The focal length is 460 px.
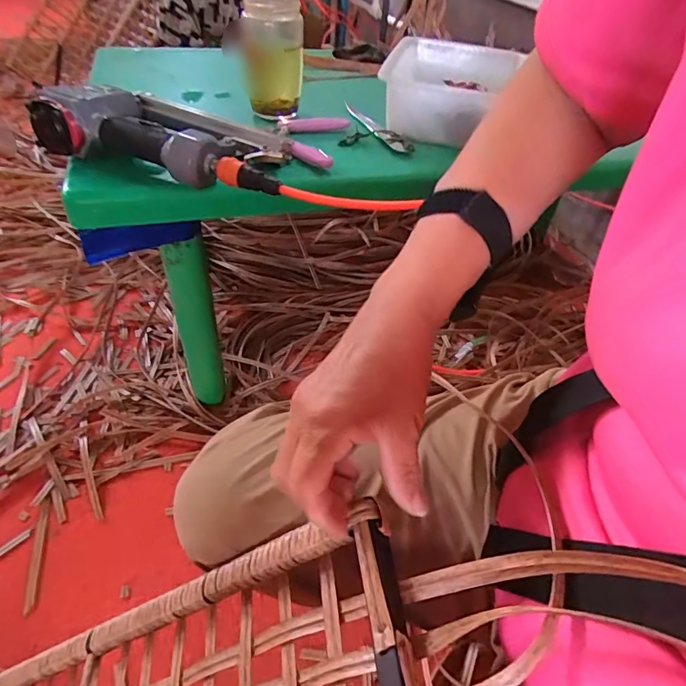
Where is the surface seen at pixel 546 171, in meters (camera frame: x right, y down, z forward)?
(0.129, -0.108, 0.288)

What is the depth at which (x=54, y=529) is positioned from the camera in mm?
688

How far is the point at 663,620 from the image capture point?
0.18 m

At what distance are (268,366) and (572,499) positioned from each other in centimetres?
74.3

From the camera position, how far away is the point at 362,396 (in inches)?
9.61

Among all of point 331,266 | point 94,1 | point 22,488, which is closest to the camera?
point 22,488

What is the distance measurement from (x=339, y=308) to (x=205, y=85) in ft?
1.98

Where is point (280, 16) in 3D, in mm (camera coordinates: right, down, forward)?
(-81, -422, 588)

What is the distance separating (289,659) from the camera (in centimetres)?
28.8

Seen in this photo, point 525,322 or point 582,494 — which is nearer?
point 582,494

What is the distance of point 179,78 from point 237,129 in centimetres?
67.3

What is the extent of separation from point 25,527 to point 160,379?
325 millimetres

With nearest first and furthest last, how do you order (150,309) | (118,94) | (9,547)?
1. (118,94)
2. (9,547)
3. (150,309)

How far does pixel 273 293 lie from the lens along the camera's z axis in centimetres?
112.9

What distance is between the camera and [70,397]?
0.85 meters

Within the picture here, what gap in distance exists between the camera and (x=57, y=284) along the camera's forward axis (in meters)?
1.08

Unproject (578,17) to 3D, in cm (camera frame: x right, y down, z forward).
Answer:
(11.8, -16.3, 22.9)

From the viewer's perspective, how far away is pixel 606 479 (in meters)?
0.22

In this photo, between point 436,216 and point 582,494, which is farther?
point 436,216

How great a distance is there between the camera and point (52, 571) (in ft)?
2.14

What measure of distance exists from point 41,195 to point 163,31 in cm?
103.6

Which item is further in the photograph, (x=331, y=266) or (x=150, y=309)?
(x=331, y=266)

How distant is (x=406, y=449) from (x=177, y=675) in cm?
26.2
